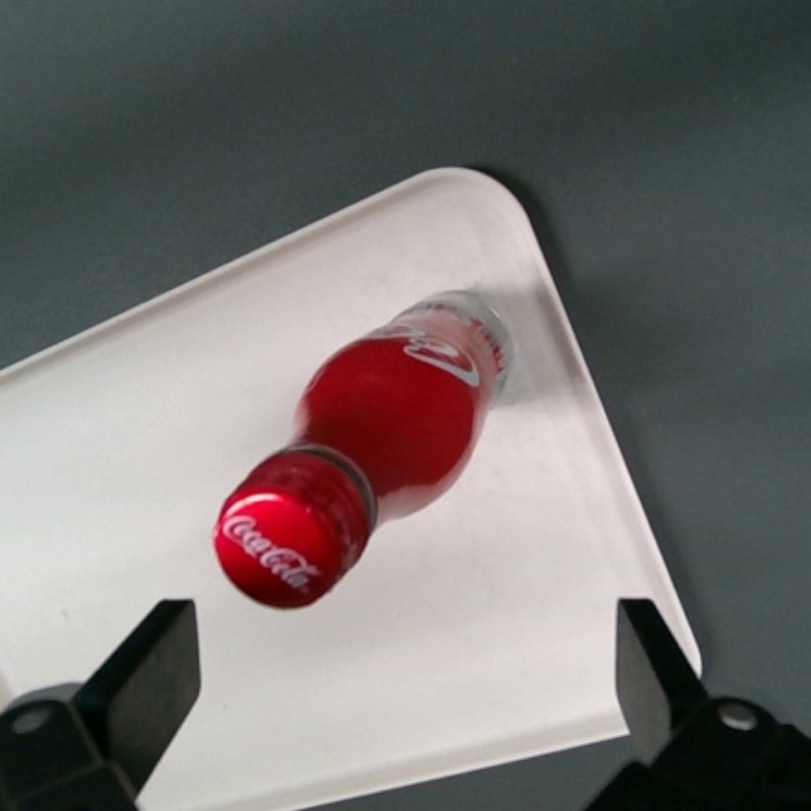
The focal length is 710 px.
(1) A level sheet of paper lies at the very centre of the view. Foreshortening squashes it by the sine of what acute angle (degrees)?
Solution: 70°
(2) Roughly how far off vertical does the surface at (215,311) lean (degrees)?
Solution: 90°
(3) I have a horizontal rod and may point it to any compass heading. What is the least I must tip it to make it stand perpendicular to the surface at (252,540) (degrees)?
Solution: 85°
